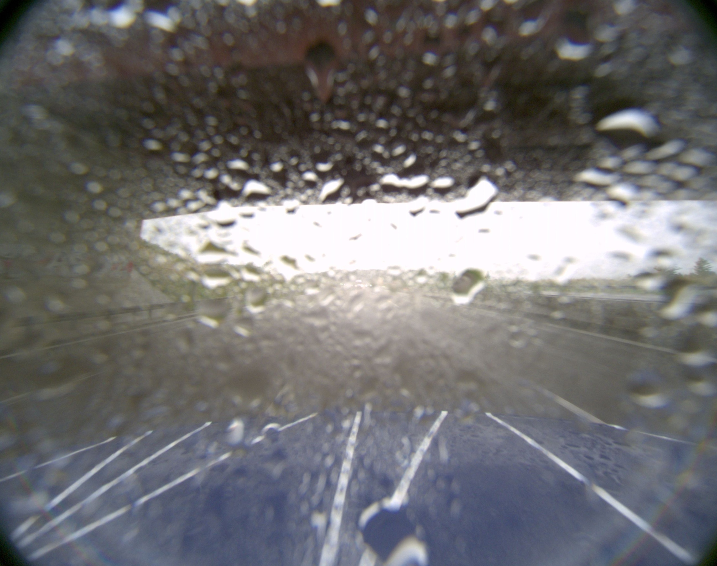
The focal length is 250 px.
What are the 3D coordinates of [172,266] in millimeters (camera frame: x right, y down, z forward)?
(-17245, -1758, 23158)

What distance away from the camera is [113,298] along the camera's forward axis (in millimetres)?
14969

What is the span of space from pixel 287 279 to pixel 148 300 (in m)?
40.9

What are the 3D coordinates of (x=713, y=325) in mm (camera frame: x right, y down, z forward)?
(7420, 839, 5279)

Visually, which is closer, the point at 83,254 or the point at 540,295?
the point at 540,295

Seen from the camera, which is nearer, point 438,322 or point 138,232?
point 438,322

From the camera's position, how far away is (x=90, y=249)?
1430 centimetres

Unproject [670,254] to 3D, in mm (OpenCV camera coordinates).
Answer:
(44723, -4445, 36212)

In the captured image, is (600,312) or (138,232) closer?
(600,312)

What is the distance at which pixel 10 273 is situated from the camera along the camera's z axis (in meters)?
11.3

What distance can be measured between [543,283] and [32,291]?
5144cm

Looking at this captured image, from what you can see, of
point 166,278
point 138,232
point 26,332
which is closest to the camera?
point 26,332

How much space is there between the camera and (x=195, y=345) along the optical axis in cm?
736

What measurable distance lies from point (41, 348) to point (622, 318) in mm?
16902

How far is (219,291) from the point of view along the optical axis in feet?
84.4

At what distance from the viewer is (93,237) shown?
1431cm

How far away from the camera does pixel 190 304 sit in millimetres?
16439

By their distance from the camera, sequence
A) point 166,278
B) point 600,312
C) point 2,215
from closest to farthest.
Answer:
point 600,312 → point 2,215 → point 166,278

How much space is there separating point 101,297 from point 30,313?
385 cm

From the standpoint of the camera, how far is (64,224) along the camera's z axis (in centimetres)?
1284

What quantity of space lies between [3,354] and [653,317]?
17023 millimetres

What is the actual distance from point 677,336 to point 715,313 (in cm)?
90

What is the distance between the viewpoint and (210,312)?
16.3 meters
